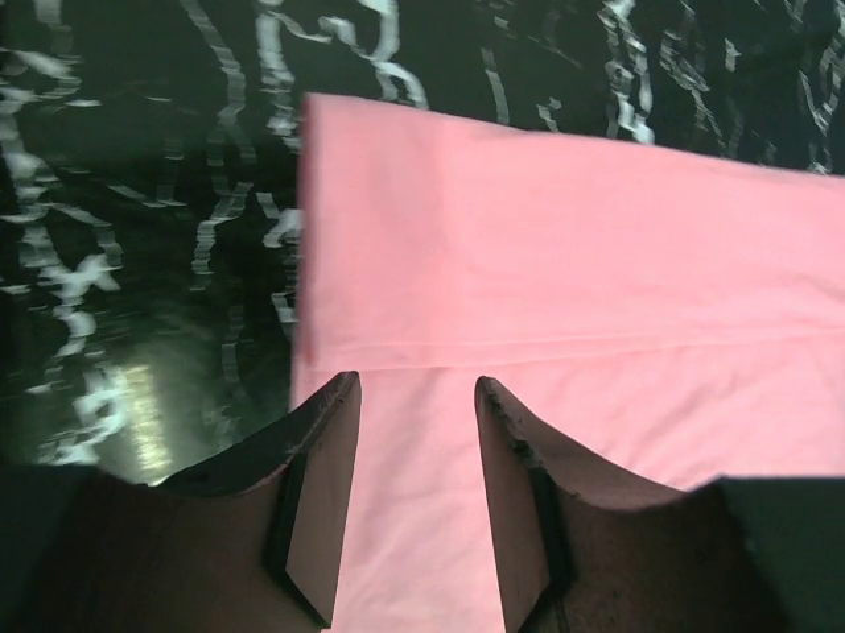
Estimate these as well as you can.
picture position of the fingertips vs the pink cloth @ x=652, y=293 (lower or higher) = lower
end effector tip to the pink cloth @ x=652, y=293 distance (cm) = 19.9
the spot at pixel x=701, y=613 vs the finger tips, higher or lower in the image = lower
